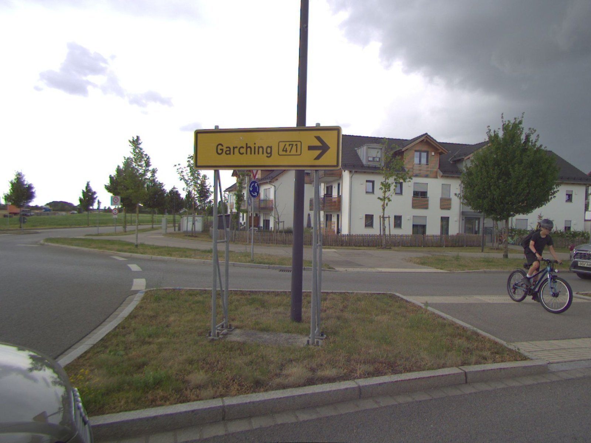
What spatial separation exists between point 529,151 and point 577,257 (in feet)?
25.1

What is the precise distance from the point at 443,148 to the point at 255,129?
31.8 meters

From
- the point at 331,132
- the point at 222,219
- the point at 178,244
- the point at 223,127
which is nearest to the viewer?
the point at 331,132

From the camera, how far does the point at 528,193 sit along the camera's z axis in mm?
16431

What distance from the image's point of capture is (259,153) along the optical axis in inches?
163

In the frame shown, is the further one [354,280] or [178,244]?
[178,244]

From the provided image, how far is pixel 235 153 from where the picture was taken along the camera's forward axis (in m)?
4.20

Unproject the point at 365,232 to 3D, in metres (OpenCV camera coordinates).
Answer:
(5.37, 0.80, 27.52)

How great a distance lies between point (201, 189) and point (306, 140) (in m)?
39.6

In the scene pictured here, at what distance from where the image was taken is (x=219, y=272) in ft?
32.2

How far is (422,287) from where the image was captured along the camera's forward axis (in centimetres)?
836

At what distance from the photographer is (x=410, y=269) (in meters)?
11.8

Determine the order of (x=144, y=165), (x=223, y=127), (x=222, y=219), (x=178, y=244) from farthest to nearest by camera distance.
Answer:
(x=222, y=219) > (x=178, y=244) > (x=144, y=165) > (x=223, y=127)

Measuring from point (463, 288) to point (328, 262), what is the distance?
5.44 m

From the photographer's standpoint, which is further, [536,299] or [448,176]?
[448,176]

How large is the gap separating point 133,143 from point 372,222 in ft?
66.9

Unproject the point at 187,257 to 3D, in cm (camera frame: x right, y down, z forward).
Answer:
(-368, 119, 1254)

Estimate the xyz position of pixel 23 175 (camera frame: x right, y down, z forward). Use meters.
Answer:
(-28.73, -4.67, 39.73)

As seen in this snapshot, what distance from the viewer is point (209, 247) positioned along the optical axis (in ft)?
59.2

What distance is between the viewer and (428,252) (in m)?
18.5

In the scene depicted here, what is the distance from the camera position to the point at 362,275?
33.1 ft

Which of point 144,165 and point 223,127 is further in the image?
point 144,165

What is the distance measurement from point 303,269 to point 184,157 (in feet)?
23.0
